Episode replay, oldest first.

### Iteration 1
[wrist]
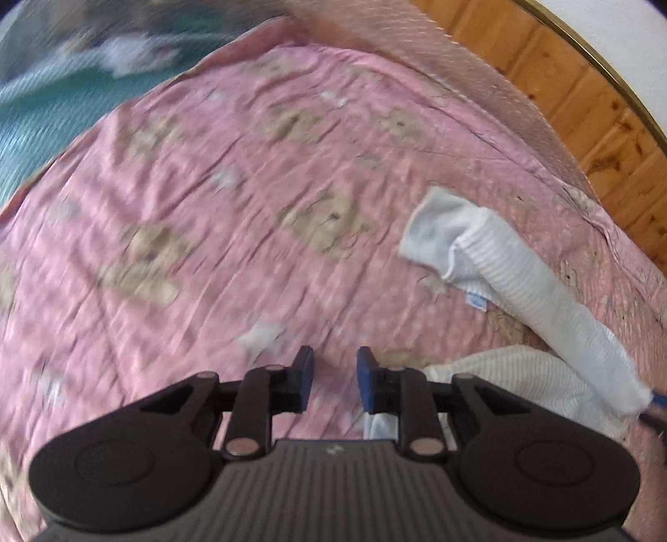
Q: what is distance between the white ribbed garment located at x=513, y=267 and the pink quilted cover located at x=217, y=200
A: About 8.1 inches.
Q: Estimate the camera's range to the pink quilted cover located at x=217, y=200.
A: About 7.9 inches.
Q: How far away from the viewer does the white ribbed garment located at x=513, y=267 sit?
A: About 7.1 inches.

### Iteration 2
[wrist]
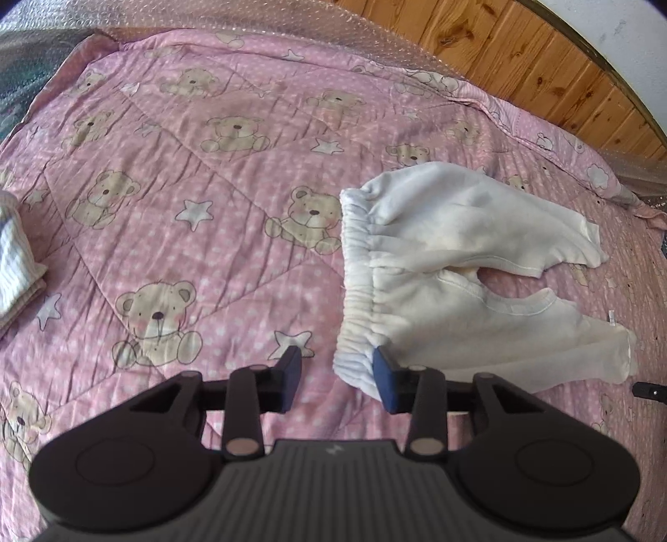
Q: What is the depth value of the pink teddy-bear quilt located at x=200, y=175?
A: About 8.7 inches.
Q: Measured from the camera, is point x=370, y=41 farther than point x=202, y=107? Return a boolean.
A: True
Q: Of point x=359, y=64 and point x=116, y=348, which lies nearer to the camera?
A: Point x=116, y=348.

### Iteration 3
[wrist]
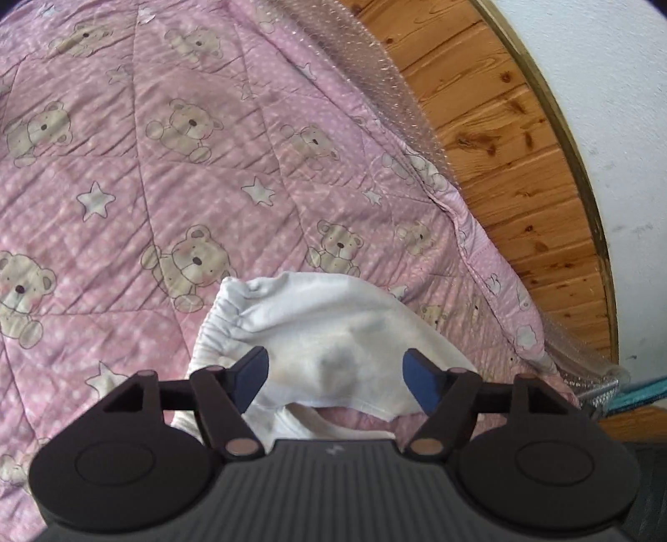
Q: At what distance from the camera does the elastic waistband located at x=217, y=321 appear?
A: About 7.5 inches.

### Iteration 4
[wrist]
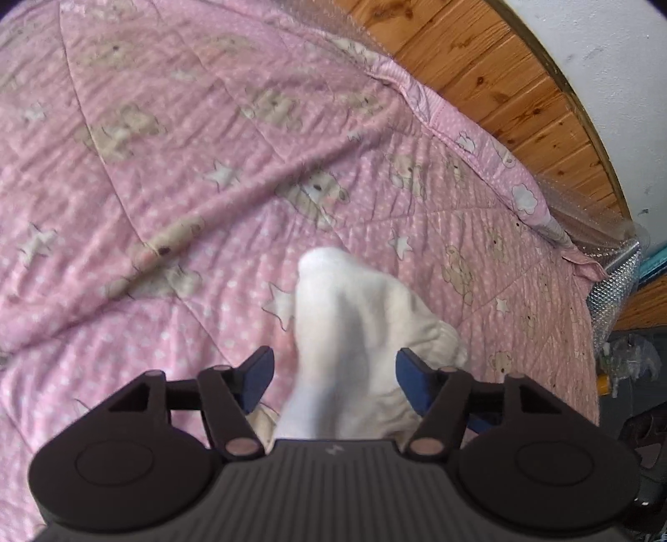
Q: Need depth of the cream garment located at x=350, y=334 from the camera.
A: About 5.7 inches.
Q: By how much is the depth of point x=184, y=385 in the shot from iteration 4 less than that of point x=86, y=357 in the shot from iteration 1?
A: 1.4 inches.
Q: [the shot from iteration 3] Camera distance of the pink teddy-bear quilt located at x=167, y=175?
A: About 7.8 inches.

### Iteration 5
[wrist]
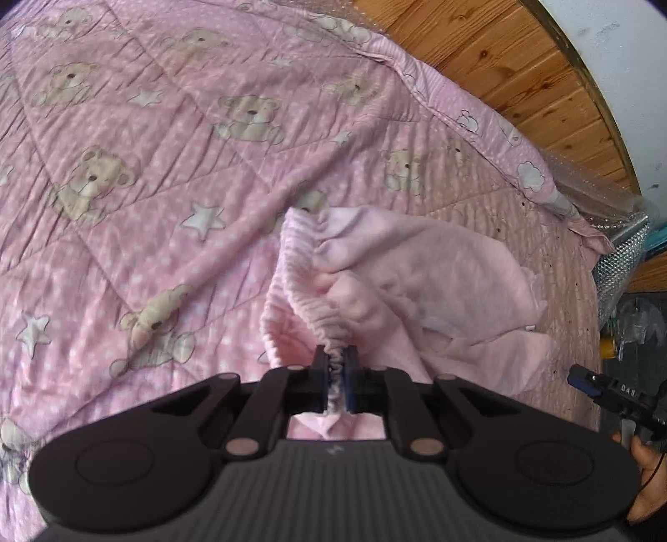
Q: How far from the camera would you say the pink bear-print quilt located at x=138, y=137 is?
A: About 6.8 inches.
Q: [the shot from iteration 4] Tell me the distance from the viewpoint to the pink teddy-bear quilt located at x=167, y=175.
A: About 6.8 inches.
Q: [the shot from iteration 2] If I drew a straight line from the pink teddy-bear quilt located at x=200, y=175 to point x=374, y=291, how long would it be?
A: About 6.5 inches.

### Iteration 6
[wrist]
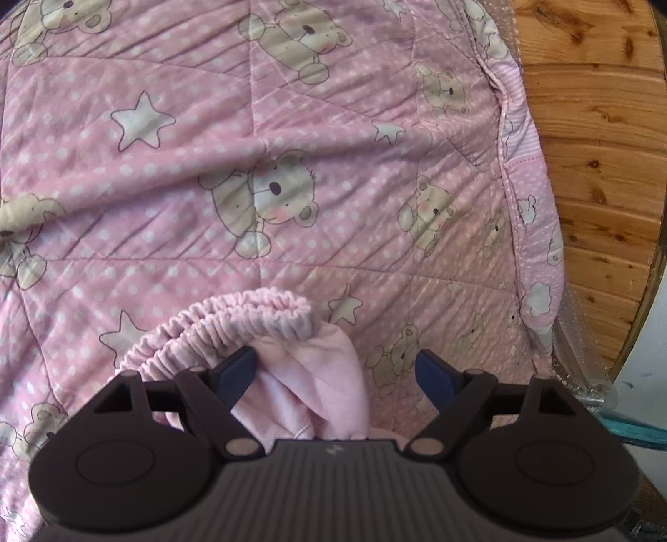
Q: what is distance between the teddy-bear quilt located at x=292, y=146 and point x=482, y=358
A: About 13.9 inches.
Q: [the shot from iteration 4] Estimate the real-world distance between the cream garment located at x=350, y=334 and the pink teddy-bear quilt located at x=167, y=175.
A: About 6.0 inches.
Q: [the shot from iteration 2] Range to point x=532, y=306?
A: About 8.9 inches.
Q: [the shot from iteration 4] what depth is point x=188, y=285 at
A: About 6.4 inches.
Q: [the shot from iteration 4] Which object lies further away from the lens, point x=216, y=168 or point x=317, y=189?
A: Point x=317, y=189.
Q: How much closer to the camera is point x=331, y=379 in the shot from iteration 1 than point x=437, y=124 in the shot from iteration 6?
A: 1.7 inches.
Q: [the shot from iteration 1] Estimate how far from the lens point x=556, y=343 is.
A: About 7.5 inches.
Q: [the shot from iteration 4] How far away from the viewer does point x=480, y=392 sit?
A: About 3.5 inches.
